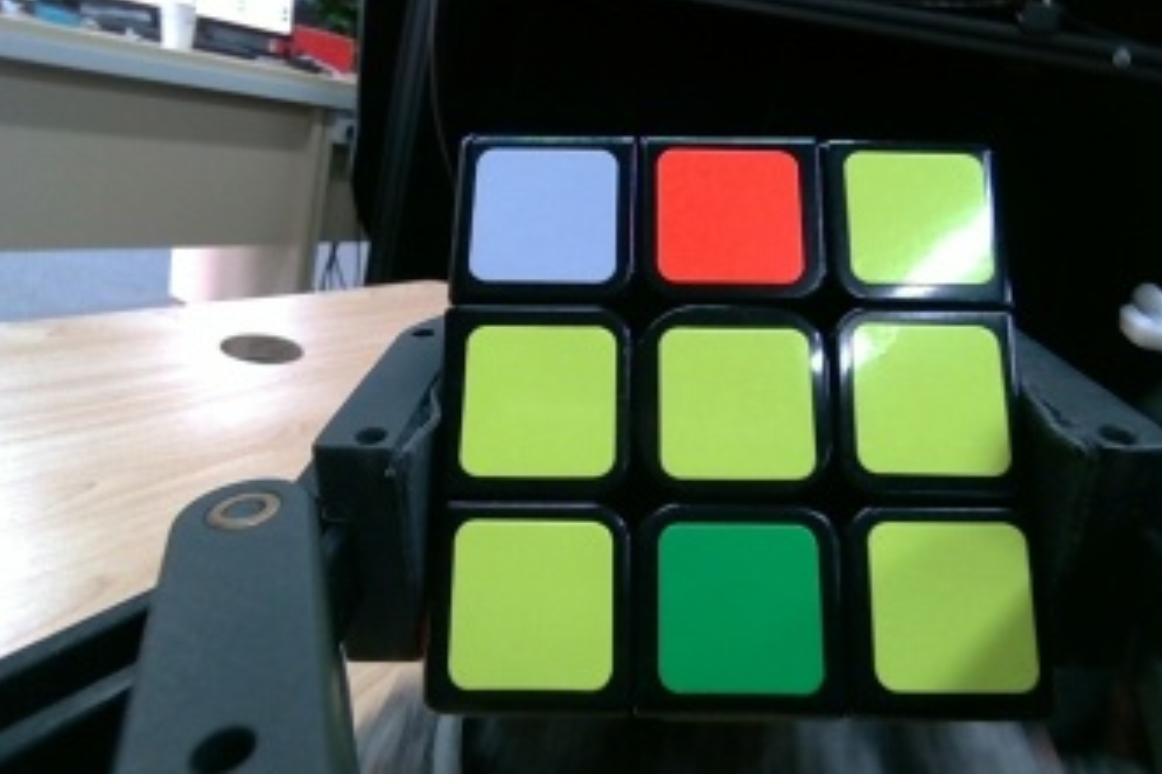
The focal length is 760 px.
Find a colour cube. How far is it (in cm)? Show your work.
Position in the image: (733, 520)
Endpoints: (738, 141), (738, 716)
Span in the image = 716 − 141 = 575 px
Actual span ≈ 5.6 cm
Distance from the camera = focal length × actual span / span in the image = 760 × 5.6 / 575 = 7.4 cm
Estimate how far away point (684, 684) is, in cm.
7.1
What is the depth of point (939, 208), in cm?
7.9
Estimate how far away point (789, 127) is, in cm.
124.7
